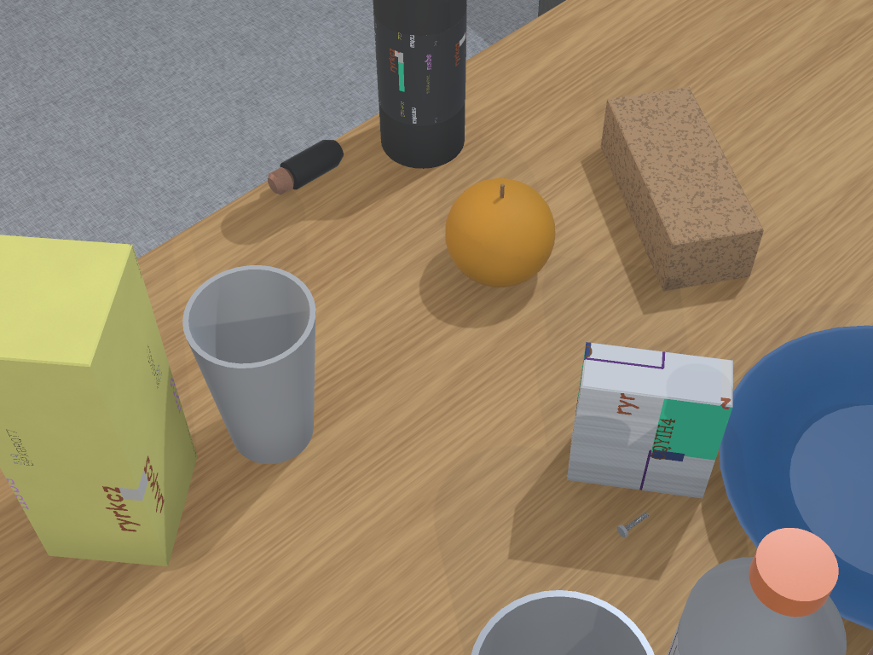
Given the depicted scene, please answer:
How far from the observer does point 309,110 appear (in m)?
2.122

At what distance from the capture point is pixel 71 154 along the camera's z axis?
2055 mm

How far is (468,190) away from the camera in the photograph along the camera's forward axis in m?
0.748

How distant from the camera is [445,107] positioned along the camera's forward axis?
80.3 cm

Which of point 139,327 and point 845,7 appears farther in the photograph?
point 845,7

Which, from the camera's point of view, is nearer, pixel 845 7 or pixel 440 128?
pixel 440 128

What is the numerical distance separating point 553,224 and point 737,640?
0.344 m

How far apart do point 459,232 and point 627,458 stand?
0.178m

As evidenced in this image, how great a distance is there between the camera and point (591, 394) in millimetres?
615

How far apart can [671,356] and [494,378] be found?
0.451 feet

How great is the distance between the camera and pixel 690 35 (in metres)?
0.930

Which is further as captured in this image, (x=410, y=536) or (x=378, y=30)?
(x=378, y=30)

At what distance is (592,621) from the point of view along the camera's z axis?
1.762 ft

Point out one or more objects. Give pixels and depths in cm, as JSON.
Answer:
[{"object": "box", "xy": [89, 402], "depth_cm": 53.0}, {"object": "bolt", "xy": [627, 527], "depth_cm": 65.8}]

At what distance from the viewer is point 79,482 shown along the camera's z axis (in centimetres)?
58.7

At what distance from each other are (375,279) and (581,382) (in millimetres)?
208

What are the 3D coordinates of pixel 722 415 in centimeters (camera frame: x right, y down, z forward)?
(14.6, 4.5, 61.0)

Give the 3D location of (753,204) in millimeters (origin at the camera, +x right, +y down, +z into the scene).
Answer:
(216, -84, 817)
